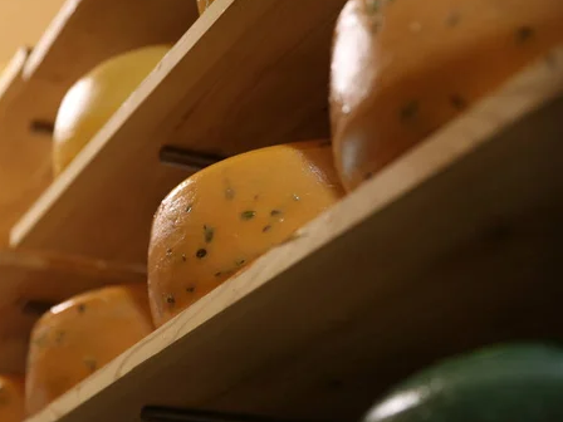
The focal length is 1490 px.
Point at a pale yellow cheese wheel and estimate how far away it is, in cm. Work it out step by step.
Pixel: (99, 99)
Edges: (53, 166), (152, 45)
Apparent size = √((152 - 53)² + (166 - 45)²) = 156 px
Actual size ≈ 19.7 cm
Distance from the camera = focal length × actual size / apparent size = 1490 × 19.7 / 156 = 188.2 cm
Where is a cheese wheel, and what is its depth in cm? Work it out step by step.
Pixel: (234, 220)
Edges: (148, 280), (329, 150)
Apparent size = √((329 - 148)² + (280 - 150)²) = 223 px
Actual size ≈ 21.8 cm
Distance from the camera = focal length × actual size / apparent size = 1490 × 21.8 / 223 = 145.7 cm
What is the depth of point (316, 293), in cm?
129.8
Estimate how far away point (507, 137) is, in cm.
109.3
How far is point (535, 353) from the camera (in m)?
1.13
